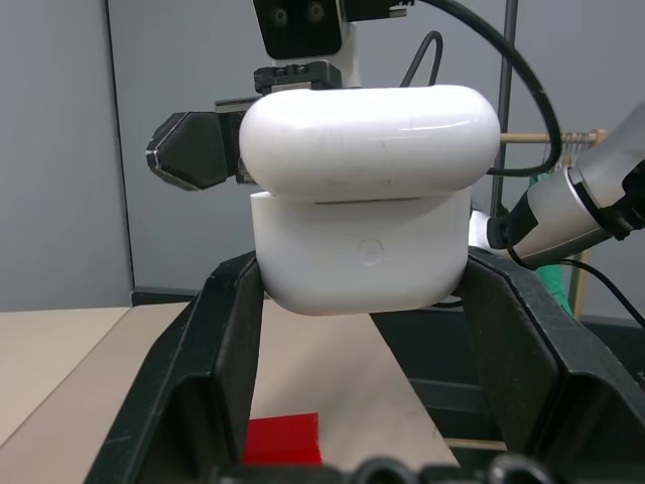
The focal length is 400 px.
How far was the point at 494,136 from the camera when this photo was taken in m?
0.074

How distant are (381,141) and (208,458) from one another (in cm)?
6.2

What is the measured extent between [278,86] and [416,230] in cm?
12.4

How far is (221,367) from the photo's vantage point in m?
0.062

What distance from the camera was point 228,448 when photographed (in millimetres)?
68

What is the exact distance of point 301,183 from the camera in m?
0.074

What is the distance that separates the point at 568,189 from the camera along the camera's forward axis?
30.4cm

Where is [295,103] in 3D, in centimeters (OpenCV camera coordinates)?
(-0.5, -2.6, 7.3)

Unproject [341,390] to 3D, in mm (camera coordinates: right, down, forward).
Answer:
(18, 147, 396)

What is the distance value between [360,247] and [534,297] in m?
0.036

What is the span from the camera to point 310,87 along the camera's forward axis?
17.9 cm

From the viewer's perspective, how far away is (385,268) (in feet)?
0.295

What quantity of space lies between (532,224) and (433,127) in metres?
0.301

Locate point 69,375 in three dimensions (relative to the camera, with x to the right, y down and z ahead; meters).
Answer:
(-0.295, 0.154, 0.456)

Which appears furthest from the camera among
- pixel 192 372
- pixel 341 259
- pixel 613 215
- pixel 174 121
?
pixel 613 215

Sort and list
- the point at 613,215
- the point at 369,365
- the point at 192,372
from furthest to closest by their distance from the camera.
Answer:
the point at 369,365
the point at 613,215
the point at 192,372

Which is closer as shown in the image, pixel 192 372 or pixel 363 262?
pixel 192 372

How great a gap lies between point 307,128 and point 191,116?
10.2 cm

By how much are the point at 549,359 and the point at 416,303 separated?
0.114 ft

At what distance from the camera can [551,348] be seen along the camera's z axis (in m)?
0.062

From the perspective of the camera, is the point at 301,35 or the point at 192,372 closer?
the point at 192,372

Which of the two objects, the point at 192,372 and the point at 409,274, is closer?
the point at 192,372

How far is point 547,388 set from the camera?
0.062m
